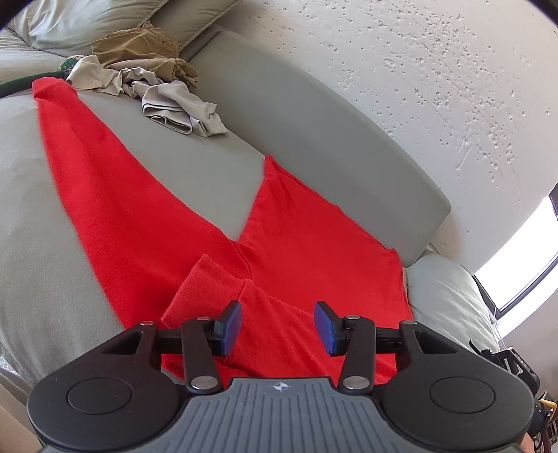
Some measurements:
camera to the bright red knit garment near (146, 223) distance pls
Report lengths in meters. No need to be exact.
~0.19 meters.
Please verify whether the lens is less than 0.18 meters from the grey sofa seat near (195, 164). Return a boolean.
False
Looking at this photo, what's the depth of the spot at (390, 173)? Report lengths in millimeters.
~617 millimeters.
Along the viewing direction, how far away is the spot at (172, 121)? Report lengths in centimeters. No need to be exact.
~38 centimeters.
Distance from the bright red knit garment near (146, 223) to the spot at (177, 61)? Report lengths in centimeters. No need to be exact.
~43 centimeters.
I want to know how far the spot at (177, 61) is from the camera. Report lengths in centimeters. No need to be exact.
~40 centimeters.
